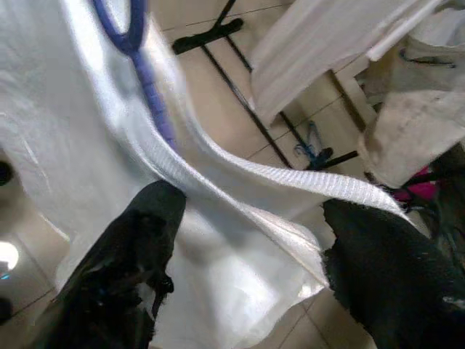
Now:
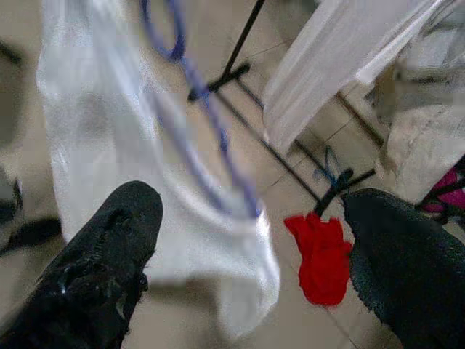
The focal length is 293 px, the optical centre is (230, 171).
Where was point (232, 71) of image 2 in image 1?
[222, 25]
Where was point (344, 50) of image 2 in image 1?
[349, 17]
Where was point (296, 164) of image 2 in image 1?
[278, 137]
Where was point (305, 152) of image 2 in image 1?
[289, 125]
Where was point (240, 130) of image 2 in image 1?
[225, 93]
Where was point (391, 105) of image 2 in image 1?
[387, 84]
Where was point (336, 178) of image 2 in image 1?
[315, 156]
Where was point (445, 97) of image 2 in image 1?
[445, 82]
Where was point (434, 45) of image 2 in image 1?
[443, 25]
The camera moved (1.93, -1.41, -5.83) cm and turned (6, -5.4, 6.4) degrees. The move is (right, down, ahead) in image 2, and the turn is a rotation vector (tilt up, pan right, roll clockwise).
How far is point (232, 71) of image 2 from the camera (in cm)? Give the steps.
Same point in image 1: (222, 25)
Lens distortion: small
Without the rotation = (222, 25) rotated by (-6, 5.4, -6.4) degrees = (235, 62)
Parallax in y = 62 - 71 = -9 px, too small to triangulate
Depth by eye ≈ 131.0 cm
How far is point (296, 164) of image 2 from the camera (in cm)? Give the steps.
Same point in image 1: (278, 137)
Lens distortion: small
Without the rotation = (278, 137) rotated by (-6, 5.4, -6.4) degrees = (304, 161)
Parallax in x = 304 - 296 = 8 px, too small to triangulate
Depth by eye ≈ 121.8 cm
